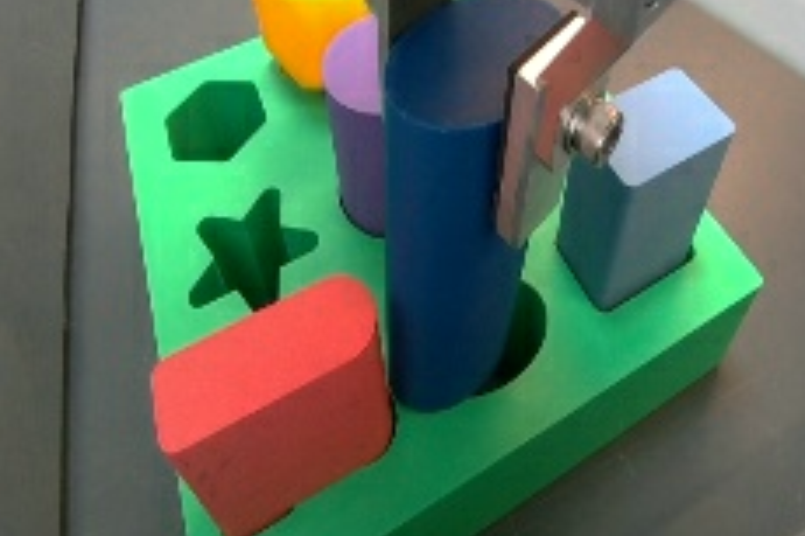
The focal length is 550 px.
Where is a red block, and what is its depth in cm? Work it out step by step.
Location: (288, 401)
Endpoints: (242, 324), (322, 484)
Size in pixels = sqrt((322 - 242)**2 + (484 - 324)**2) = 179 px
Real size ~ 5.3 cm
Distance = focal length * real size / size in pixels = 550 * 5.3 / 179 = 16.3 cm
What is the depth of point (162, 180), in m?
0.26
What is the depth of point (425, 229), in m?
0.14
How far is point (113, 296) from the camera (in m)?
0.29
